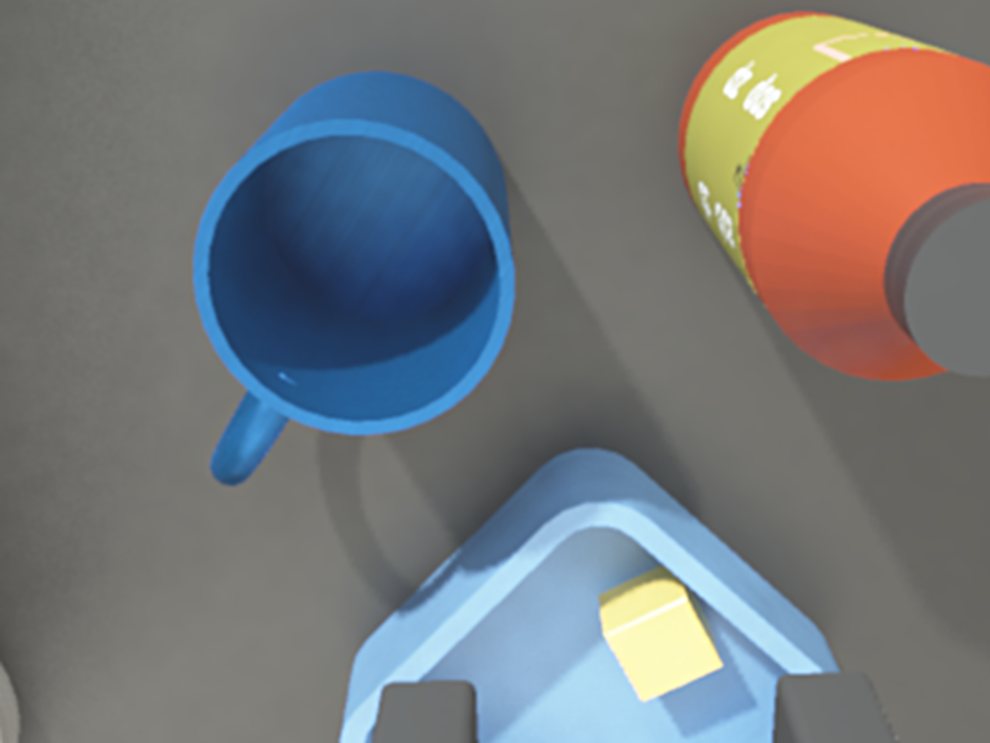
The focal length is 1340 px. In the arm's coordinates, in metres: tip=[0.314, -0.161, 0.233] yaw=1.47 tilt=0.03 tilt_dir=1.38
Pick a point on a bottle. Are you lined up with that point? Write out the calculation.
Bottle: at (885, 199)
Going straight down, the gripper lands at: (523, 142)
Offset right in the image ≈ 0.060 m
Offset up in the image ≈ 0.009 m (as if seen from straight overhead; perspective puts the point's pixel below the landing spot)
Image right, in the arm's axes = (cos(yaw), sin(yaw)) = (cos(1.47), sin(1.47)) = (0.101, 0.995)
Image up, in the arm's axes = (-sin(yaw), cos(yaw)) = (-0.995, 0.101)
Move = offset right * image right + offset up * image up = 0.060 * (0.101, 0.995) + 0.009 * (-0.995, 0.101) = (-0.003, 0.061) m
New position = tip + move = (0.314, -0.161) + (-0.003, 0.061) = (0.311, -0.100) m
Length of the move = sqrt((-0.003)^2 + 0.061^2) = 0.061 m
Lined up (within 0.02 m)? 0.061 >= 0.02, so no
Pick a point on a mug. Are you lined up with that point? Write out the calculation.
Mug: at (354, 264)
Going straight down, the gripper lands at: (523, 142)
Offset right in the image ≈ -0.047 m
Offset up in the image ≈ -0.031 m
Image right, in the arm's axes = (cos(yaw), sin(yaw)) = (cos(1.47), sin(1.47)) = (0.101, 0.995)
Image up, in the arm's axes = (-sin(yaw), cos(yaw)) = (-0.995, 0.101)
Move = offset right * image right + offset up * image up = -0.047 * (0.101, 0.995) + (-0.031) * (-0.995, 0.101) = (0.026, -0.050) m
New position = tip + move = (0.314, -0.161) + (0.026, -0.050) = (0.340, -0.211) m
Length of the move = sqrt(0.026^2 + (-0.050)^2) = 0.056 m
Lined up (within 0.02 m)? 0.056 >= 0.02, so no
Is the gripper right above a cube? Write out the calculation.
Cube: at (658, 631)
Going straight down, the gripper lands at: (523, 142)
Offset right in the image ≈ 0.036 m
Offset up in the image ≈ -0.135 m
Image right, in the arm's axes = (cos(yaw), sin(yaw)) = (cos(1.47), sin(1.47)) = (0.101, 0.995)
Image up, in the arm's axes = (-sin(yaw), cos(yaw)) = (-0.995, 0.101)
Move = offset right * image right + offset up * image up = 0.036 * (0.101, 0.995) + (-0.135) * (-0.995, 0.101) = (0.138, 0.022) m
New position = tip + move = (0.314, -0.161) + (0.138, 0.022) = (0.452, -0.139) m
Length of the move = sqrt(0.138^2 + 0.022^2) = 0.140 m
Lined up (within 0.02 m)? 0.140 >= 0.02, so no
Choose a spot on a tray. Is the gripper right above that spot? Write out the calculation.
Tray: at (570, 719)
Going straight down, the gripper lands at: (523, 142)
Offset right in the image ≈ 0.011 m
Offset up in the image ≈ -0.181 m
Image right, in the arm's axes = (cos(yaw), sin(yaw)) = (cos(1.47), sin(1.47)) = (0.101, 0.995)
Image up, in the arm's axes = (-sin(yaw), cos(yaw)) = (-0.995, 0.101)
Move = offset right * image right + offset up * image up = 0.011 * (0.101, 0.995) + (-0.181) * (-0.995, 0.101) = (0.181, -0.007) m
New position = tip + move = (0.314, -0.161) + (0.181, -0.007) = (0.495, -0.168) m
Length of the move = sqrt(0.181^2 + (-0.007)^2) = 0.181 m
Lined up (within 0.02 m)? 0.181 >= 0.02, so no
